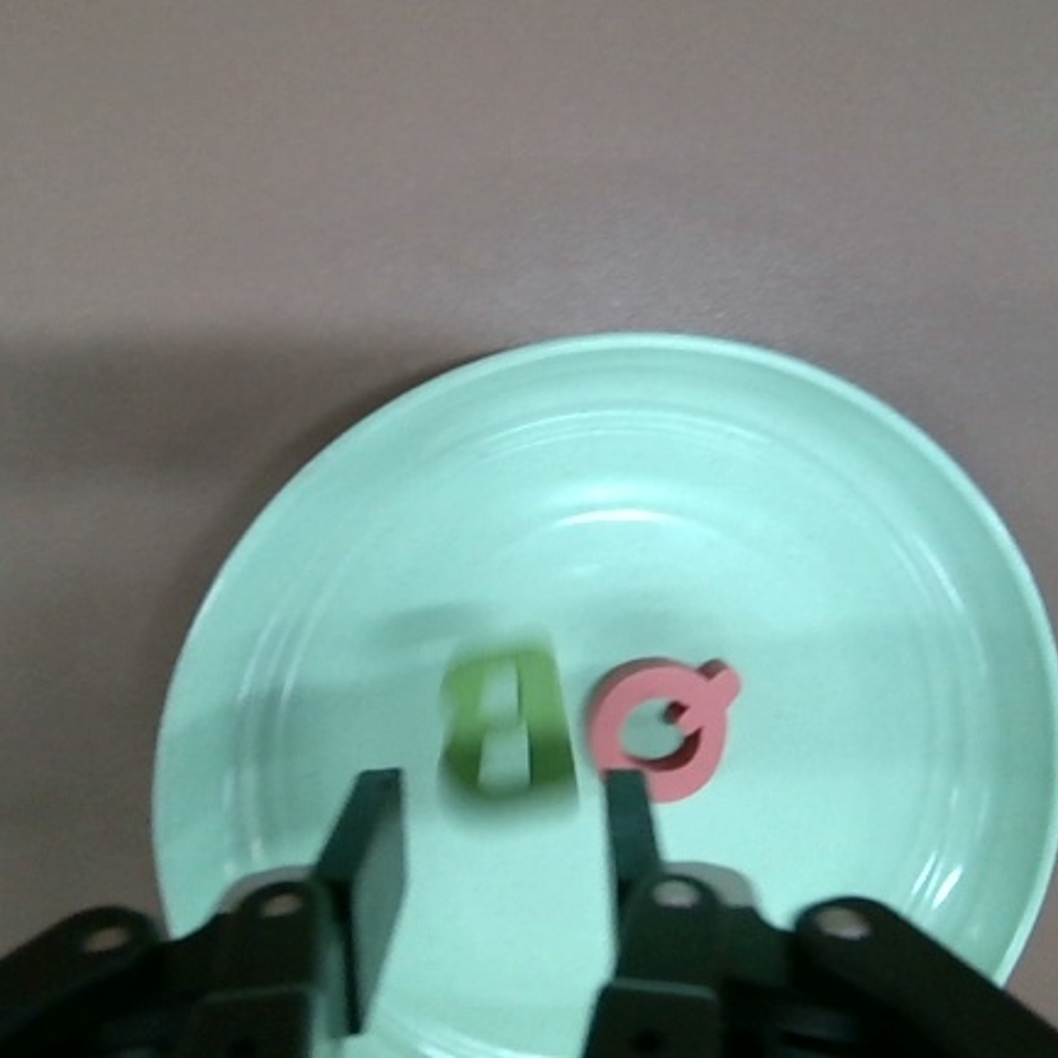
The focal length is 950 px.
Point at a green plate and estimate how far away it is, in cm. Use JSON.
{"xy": [602, 502], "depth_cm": 21.1}
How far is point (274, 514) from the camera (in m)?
0.187
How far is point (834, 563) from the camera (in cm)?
21.8
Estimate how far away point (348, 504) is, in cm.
19.5
